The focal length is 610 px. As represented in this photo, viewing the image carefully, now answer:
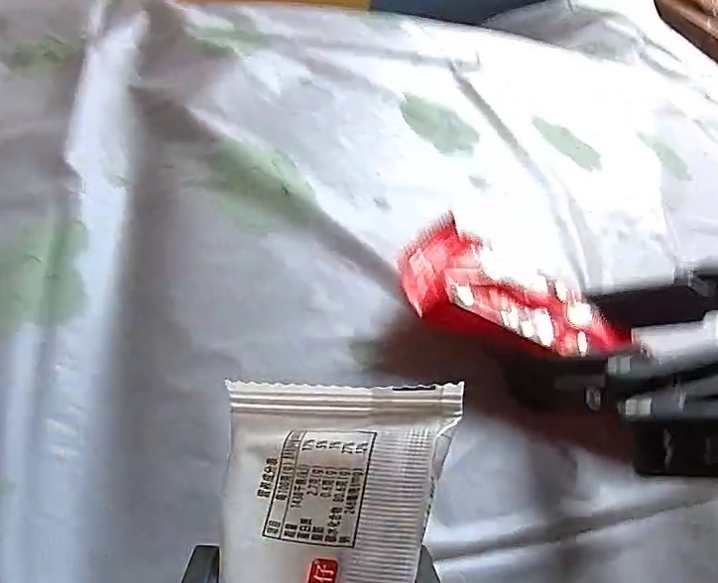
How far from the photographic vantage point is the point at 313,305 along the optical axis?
20.3 centimetres

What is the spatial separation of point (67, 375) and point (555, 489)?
0.496 feet

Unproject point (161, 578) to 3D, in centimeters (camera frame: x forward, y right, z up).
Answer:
(12.8, -4.7, -6.7)

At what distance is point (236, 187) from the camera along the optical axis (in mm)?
244

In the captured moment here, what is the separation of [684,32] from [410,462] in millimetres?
1114

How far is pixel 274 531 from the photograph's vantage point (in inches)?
3.97

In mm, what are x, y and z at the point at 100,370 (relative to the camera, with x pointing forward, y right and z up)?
(171, -78, -22)

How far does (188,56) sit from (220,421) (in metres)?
0.252

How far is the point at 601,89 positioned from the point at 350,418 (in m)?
0.456

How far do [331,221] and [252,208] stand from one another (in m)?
0.031

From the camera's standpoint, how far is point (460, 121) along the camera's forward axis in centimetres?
34.3

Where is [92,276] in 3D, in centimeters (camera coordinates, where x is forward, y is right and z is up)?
(19.8, -9.2, 0.8)

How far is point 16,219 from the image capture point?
0.211m

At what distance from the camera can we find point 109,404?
16.3cm

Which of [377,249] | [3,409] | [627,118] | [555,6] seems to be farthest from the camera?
[555,6]

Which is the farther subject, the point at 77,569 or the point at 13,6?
the point at 13,6

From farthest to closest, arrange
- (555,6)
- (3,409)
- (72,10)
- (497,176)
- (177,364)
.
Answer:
(555,6)
(72,10)
(497,176)
(177,364)
(3,409)

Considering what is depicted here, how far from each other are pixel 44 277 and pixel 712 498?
0.247 metres

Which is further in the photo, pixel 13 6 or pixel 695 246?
pixel 13 6

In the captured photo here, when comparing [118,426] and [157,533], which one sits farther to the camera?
[118,426]

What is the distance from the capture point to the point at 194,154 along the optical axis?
0.259 metres

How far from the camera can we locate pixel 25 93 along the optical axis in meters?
0.283

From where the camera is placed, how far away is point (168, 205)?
0.231 m
